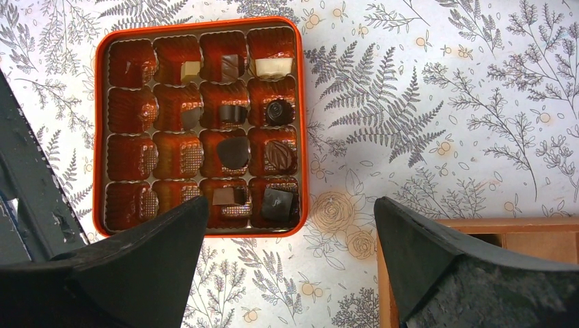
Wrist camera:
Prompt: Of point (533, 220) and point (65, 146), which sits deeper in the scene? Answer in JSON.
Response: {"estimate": "point (65, 146)"}

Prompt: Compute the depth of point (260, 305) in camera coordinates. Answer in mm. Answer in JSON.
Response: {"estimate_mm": 290}

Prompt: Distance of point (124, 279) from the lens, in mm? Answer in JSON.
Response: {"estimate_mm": 77}

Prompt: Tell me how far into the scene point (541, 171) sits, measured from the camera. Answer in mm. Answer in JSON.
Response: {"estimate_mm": 272}

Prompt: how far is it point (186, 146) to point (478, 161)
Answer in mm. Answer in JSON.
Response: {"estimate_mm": 281}

